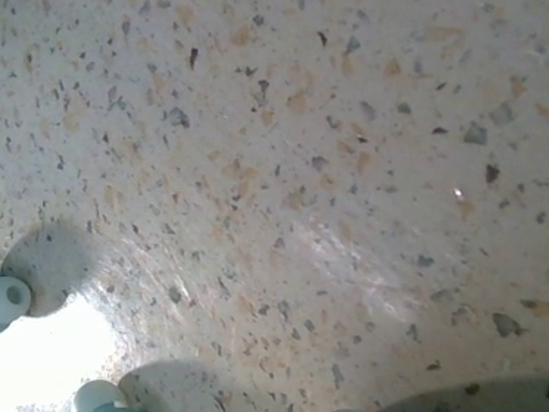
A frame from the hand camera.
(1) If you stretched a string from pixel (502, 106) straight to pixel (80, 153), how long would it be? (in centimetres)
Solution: Around 9.8 centimetres
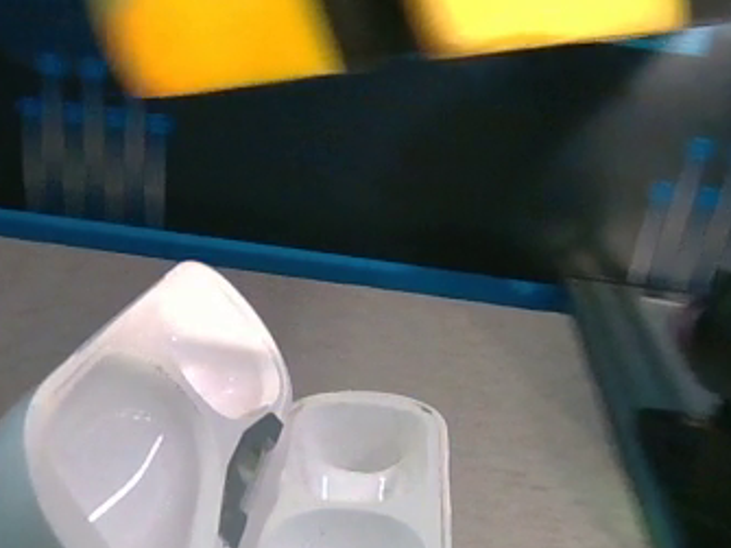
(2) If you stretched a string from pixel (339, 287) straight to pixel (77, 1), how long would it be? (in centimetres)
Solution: Around 31.2 centimetres
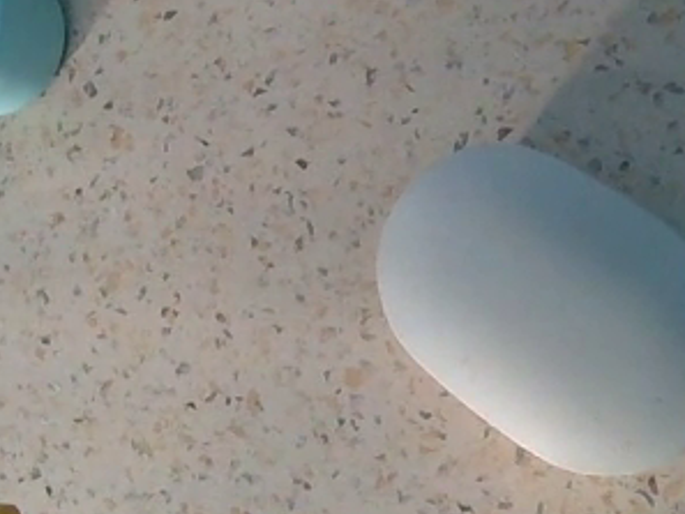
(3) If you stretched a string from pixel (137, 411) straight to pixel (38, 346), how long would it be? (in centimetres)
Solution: Around 3.5 centimetres
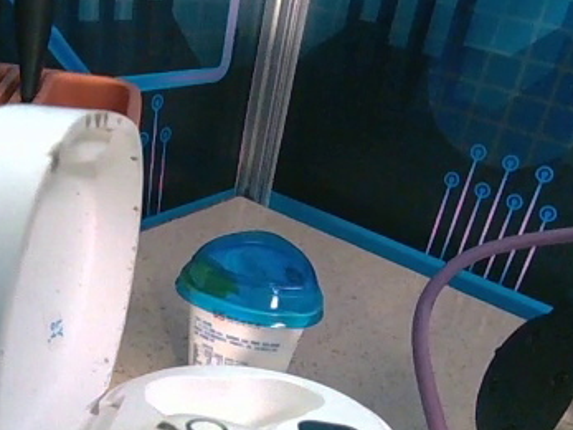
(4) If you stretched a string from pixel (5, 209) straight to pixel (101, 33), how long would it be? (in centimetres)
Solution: Around 60.1 centimetres
